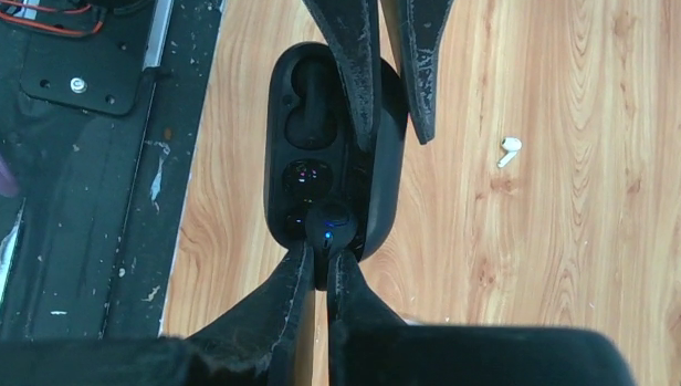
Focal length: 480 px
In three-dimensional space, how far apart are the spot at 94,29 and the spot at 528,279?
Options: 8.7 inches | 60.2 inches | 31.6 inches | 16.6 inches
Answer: 16.6 inches
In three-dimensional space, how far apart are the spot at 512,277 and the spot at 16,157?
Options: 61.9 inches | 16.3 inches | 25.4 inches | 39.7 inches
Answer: 16.3 inches
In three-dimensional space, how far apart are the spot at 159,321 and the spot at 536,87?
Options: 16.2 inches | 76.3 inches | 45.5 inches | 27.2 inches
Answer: 16.2 inches
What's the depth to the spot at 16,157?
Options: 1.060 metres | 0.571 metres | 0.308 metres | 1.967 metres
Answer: 0.308 metres
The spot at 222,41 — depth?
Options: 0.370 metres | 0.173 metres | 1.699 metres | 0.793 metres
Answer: 0.370 metres
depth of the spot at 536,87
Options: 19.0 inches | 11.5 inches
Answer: 19.0 inches
